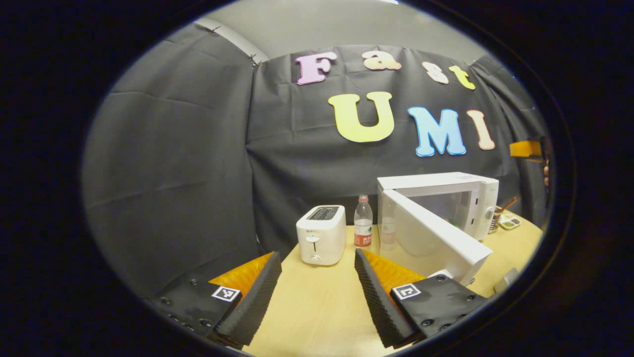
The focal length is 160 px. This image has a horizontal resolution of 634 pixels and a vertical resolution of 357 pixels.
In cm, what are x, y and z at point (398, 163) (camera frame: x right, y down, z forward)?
(41.4, -10.6, 72.8)

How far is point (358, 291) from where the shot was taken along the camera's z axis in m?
0.310

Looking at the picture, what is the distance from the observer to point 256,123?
2.798 feet

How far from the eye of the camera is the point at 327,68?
79.0 centimetres

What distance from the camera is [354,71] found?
0.745 metres

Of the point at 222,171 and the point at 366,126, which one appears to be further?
the point at 366,126

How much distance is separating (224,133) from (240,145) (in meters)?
0.137

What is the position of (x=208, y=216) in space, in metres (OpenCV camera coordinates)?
(-0.469, 0.172, 0.551)

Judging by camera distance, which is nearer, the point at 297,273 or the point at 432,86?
the point at 297,273

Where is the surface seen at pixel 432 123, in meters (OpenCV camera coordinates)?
(0.648, -0.371, 0.663)

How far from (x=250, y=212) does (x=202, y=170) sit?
1.270 ft

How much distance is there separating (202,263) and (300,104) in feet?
3.404

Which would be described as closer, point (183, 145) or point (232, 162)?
point (183, 145)

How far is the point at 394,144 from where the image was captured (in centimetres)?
72.6

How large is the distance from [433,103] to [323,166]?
82.1 centimetres

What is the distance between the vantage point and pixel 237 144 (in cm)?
77.5

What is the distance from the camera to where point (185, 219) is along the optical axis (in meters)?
0.441

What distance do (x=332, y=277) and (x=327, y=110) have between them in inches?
33.53

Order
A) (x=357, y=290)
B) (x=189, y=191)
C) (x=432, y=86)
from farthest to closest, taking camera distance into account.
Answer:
(x=432, y=86) > (x=189, y=191) > (x=357, y=290)

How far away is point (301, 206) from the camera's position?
34.02 inches

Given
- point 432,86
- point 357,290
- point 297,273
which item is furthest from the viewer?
point 432,86

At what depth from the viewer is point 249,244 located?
2.489 ft

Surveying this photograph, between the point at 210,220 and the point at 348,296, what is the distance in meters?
0.619
